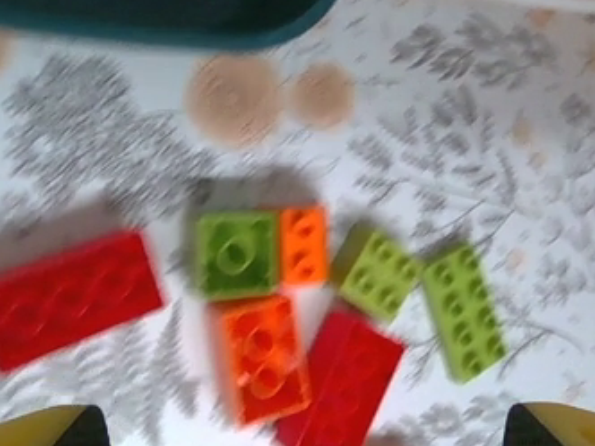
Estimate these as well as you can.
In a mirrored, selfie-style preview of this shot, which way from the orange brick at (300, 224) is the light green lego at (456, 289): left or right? left
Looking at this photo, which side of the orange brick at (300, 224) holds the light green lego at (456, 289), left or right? right
